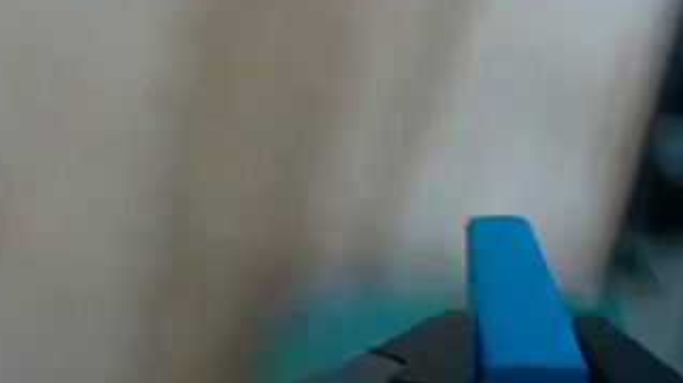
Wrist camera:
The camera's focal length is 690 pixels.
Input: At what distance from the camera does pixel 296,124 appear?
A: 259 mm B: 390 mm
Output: A: 259 mm
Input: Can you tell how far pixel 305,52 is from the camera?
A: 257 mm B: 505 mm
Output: A: 257 mm
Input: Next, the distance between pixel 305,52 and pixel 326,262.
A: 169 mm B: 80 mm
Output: B: 80 mm
